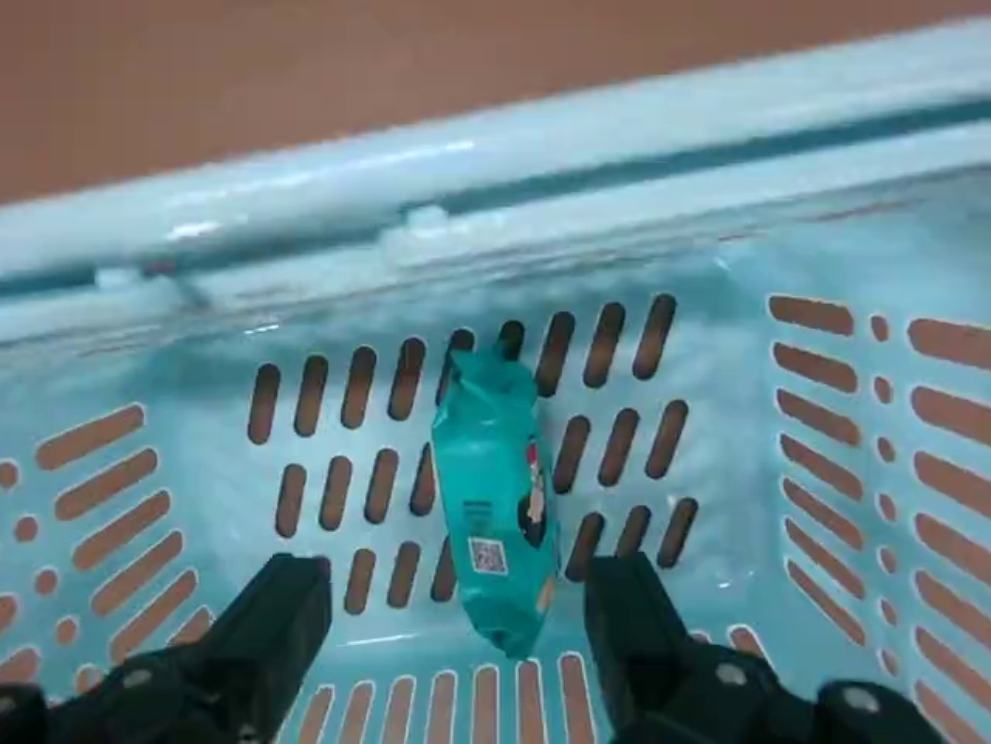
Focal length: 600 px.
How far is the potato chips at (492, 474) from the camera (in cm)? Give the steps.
Actual span: about 12.4 cm
Endpoints: (474, 351), (521, 658)
Span in pixels = sqrt((521 - 474)^2 + (658 - 351)^2) = 311 px
Depth = focal length * actual span / span in pixels = 600 * 12.4 / 311 = 23.9 cm
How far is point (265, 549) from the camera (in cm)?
28.4
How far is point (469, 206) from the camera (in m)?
0.078
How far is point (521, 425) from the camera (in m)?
0.227
